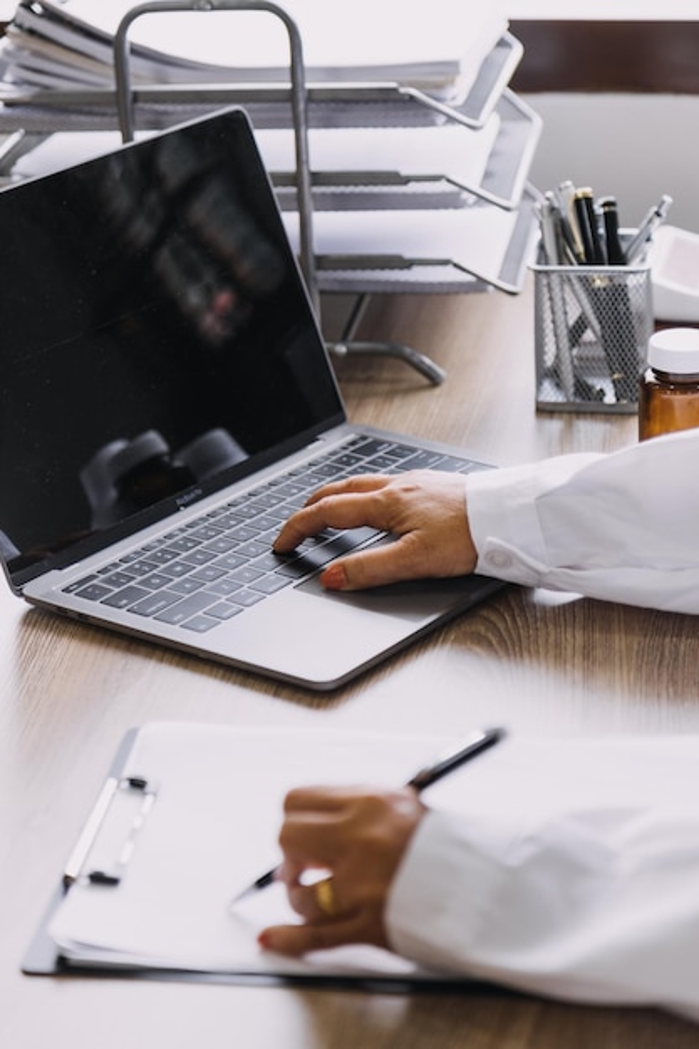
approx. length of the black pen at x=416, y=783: 14.2 cm.
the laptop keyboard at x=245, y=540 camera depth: 135.3 cm.
